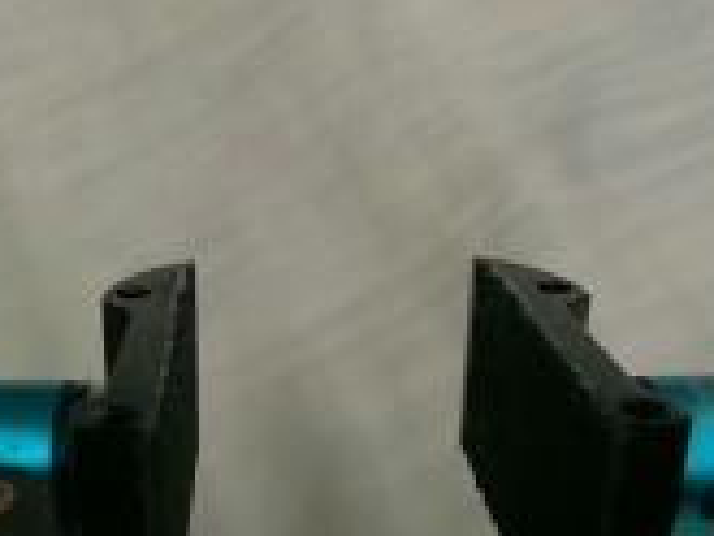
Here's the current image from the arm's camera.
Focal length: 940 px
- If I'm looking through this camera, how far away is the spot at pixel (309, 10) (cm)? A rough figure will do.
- 20 centimetres
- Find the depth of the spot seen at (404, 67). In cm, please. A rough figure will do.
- 19 centimetres
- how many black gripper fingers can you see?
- two fingers
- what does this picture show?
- an open, empty black gripper with blue parts in front of a blurry, light grey-beige surface.
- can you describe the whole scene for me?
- two black gripper fingers reach in from the lower left and lower right, with shiny blue parts behind them at the edges. they're open with nothing held between them. behind them is a blurry, pale greyish surface with faint diagonal streaks.
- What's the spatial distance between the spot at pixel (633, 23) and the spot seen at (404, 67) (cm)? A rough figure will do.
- 5 centimetres
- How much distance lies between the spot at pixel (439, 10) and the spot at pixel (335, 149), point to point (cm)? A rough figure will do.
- 4 centimetres
